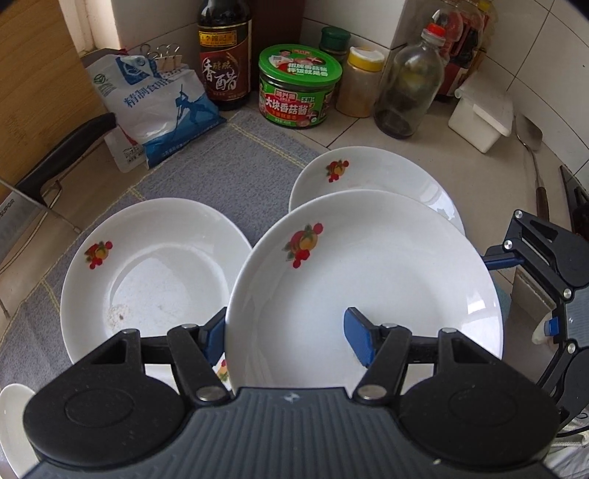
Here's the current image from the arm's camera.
**Question:** does the grey mat at (220, 177) sit further than 190 mm away from the lens
**Answer:** yes

**Question:** Does the spot at (96, 129) or the worktop at (372, 129) sit farther from the camera?
**Answer:** Depth comparison of the spot at (96, 129) and the worktop at (372, 129): the farther is the worktop at (372, 129).

**Question:** What distance separates the spot at (301, 263) from the camera?
**Answer:** From where the picture was taken, the spot at (301, 263) is about 156 mm away.

**Question:** What is the true 3D distance from the grey mat at (220, 177) to the worktop at (372, 129)?
**Answer:** The actual distance between the grey mat at (220, 177) and the worktop at (372, 129) is close to 220 mm.

**Question:** Tell which is farther away: the spot at (343, 127) or the spot at (238, 64).
**Answer:** Measured from the camera, the farther of the spot at (343, 127) and the spot at (238, 64) is the spot at (343, 127).

**Question:** Camera-to-spot at (266, 302) range?
**Answer:** From the lens, the spot at (266, 302) is about 143 mm away.

**Question:** Could you estimate how far the spot at (288, 139) is from the camera?
**Answer:** Seen from the camera, the spot at (288, 139) lies at a depth of 314 mm.

**Question:** How far away does the spot at (273, 88) sit from the point where this was shot?
**Answer:** Looking through the camera, the spot at (273, 88) is about 281 mm away.

